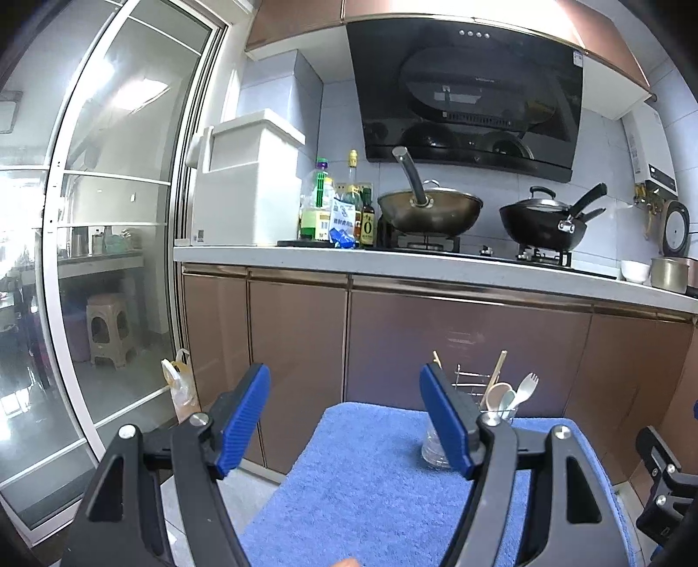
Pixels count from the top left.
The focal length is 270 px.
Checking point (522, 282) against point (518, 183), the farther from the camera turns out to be point (518, 183).
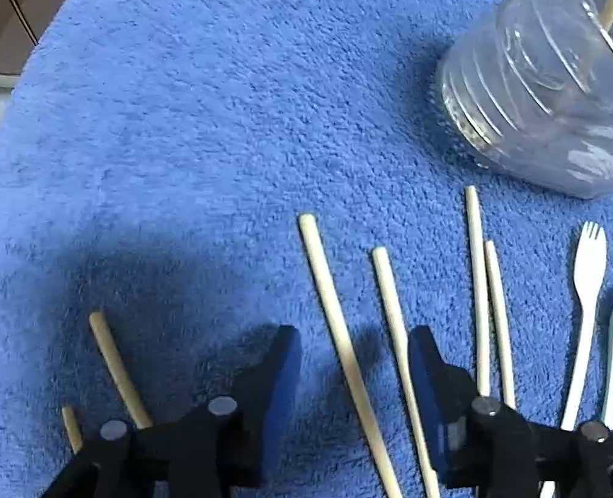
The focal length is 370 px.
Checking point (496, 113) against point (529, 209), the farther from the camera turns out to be point (529, 209).
